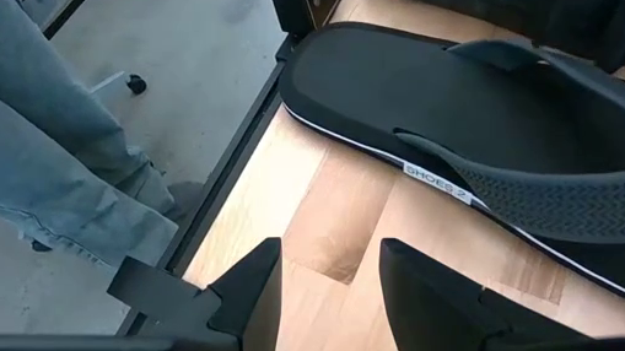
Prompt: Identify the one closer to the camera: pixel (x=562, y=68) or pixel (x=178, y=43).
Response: Pixel (x=562, y=68).

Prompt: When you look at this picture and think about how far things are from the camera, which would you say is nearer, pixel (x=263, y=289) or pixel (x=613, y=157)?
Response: Pixel (x=263, y=289).

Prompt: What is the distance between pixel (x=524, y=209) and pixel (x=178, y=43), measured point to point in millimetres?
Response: 1623mm.

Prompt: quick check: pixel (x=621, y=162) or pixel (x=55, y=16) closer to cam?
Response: Pixel (x=621, y=162).

